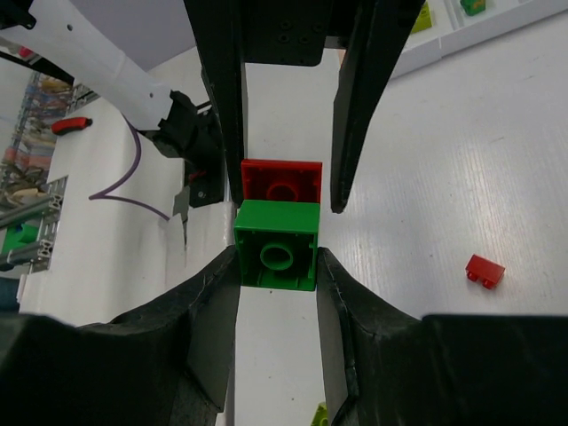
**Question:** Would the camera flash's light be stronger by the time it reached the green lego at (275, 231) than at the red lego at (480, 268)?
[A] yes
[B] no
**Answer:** [A] yes

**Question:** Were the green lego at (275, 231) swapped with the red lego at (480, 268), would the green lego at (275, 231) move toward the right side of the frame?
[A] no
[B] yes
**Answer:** [B] yes

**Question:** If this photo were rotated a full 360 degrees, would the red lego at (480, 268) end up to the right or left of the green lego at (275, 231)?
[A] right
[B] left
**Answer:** [A] right

